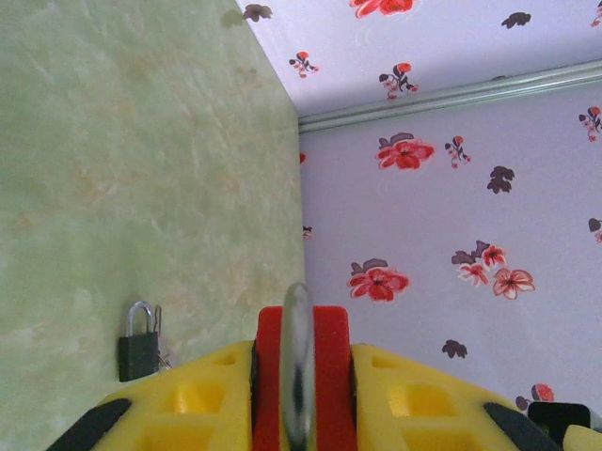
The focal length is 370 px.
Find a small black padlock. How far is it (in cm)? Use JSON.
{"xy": [136, 349], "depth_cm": 24.4}
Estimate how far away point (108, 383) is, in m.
0.23
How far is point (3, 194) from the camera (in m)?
0.18
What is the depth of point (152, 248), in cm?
28.9
